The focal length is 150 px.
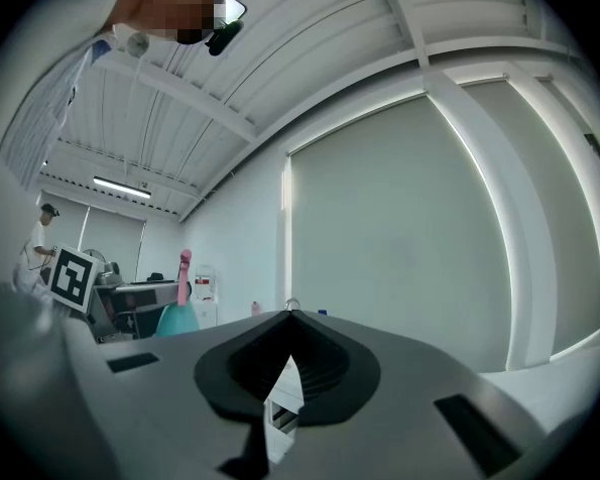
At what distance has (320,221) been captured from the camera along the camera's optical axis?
1.28 metres

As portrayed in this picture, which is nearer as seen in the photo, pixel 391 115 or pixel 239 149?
pixel 391 115

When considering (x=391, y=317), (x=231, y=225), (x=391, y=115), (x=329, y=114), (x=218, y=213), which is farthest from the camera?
(x=218, y=213)

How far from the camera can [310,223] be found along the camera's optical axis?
133.0 cm

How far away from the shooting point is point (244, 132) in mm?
1480

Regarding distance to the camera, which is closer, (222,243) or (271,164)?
(271,164)

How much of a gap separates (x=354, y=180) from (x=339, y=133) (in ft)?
2.04

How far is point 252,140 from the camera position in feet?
5.29

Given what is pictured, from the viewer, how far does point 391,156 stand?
998 mm

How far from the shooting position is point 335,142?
1348mm

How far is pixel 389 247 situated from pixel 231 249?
1.64m

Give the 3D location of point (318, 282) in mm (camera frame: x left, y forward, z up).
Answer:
(-143, 1165, -335)

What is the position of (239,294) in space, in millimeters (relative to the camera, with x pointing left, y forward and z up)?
(628, 1475, -579)

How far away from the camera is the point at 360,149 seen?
1.17 meters

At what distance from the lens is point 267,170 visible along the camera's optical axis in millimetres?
1623

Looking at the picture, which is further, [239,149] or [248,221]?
[239,149]

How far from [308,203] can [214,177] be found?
1.90 m

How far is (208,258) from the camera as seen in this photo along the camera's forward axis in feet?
7.17

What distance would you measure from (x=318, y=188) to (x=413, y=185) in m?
0.79

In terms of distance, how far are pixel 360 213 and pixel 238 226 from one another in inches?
53.91

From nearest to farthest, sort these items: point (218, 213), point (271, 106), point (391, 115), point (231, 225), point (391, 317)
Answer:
point (391, 317) → point (391, 115) → point (271, 106) → point (231, 225) → point (218, 213)

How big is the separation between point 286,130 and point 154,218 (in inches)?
184.09

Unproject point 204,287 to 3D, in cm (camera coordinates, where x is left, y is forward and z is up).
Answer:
(119.7, 167.1, -61.1)
